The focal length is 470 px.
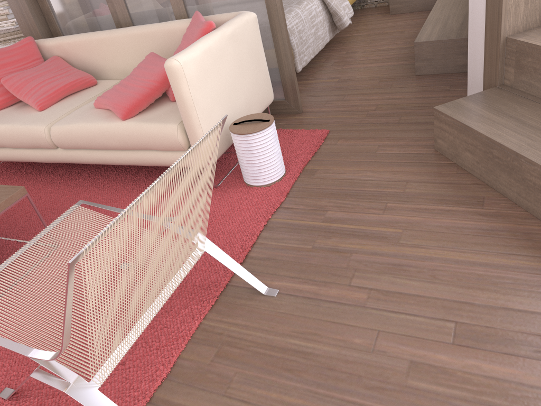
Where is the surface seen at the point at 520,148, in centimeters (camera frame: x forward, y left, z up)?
(187, -100, 22)

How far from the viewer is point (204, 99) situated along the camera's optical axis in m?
2.36

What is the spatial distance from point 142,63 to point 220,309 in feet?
5.63

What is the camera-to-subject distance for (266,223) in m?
2.24

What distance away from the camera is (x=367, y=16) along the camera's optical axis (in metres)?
5.08

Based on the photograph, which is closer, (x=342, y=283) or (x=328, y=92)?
(x=342, y=283)

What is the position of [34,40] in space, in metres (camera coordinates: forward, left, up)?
(3.51, 1.77, 1.22)

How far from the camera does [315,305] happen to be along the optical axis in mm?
1730

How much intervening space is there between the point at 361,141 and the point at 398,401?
1.66 metres

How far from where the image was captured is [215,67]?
7.98 feet

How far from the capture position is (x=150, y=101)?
2588 millimetres

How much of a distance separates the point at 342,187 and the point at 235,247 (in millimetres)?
643

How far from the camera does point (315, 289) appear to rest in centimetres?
180

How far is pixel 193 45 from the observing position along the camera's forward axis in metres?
2.32

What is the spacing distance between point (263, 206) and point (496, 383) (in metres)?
1.31

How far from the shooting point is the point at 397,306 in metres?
1.64

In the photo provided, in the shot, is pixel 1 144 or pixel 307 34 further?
pixel 307 34

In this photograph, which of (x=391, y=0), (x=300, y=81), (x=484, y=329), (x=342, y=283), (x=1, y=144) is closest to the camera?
(x=484, y=329)

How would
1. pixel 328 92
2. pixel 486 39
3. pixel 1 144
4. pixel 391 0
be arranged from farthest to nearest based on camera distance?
pixel 391 0 > pixel 328 92 > pixel 1 144 > pixel 486 39

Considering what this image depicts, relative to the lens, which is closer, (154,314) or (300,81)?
(154,314)

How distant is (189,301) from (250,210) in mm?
618

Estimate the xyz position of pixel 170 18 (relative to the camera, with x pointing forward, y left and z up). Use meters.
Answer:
(3.31, 0.70, 1.30)

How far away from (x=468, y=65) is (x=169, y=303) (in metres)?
2.05
